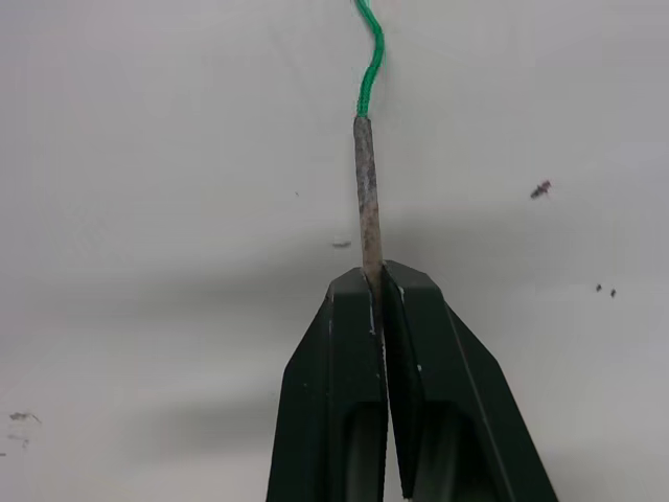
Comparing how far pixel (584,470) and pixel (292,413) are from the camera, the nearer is pixel (292,413).
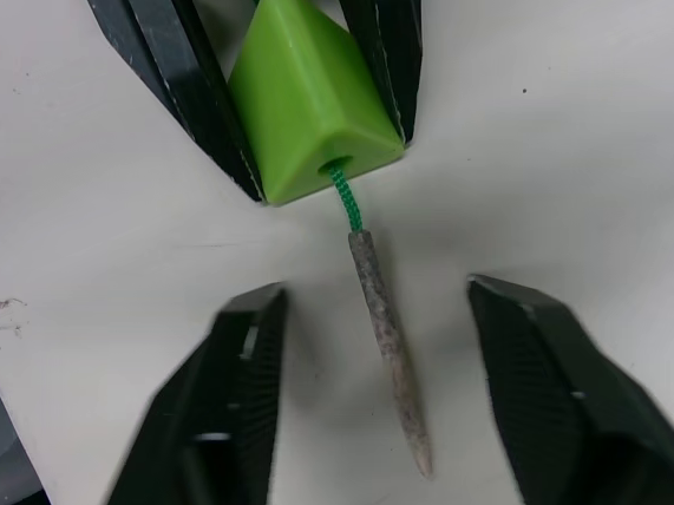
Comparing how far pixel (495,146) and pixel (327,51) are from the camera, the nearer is pixel (327,51).
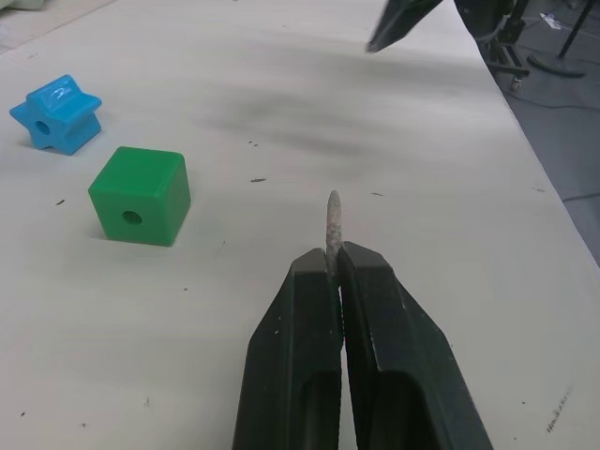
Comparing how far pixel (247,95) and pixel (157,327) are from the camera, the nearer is pixel (157,327).
